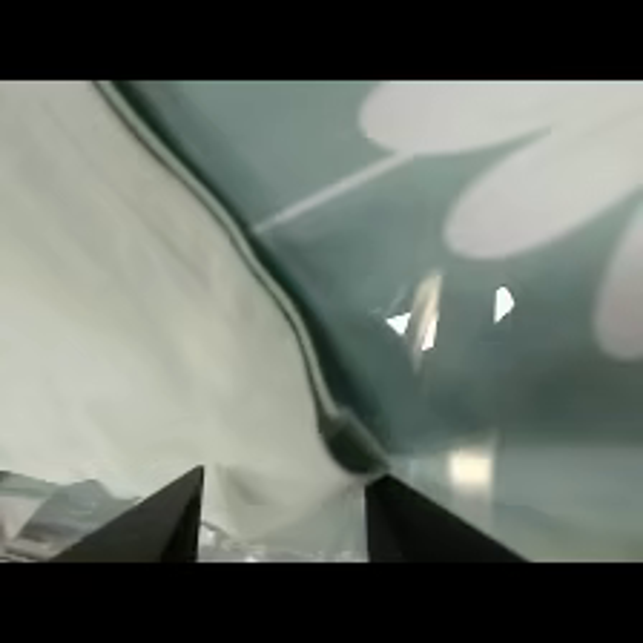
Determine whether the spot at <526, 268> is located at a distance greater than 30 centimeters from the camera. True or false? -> false
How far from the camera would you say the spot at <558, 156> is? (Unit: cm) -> 10.3
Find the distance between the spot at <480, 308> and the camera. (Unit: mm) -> 134
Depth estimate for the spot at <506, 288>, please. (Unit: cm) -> 12.7
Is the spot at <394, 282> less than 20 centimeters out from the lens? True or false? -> true
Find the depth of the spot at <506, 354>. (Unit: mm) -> 140
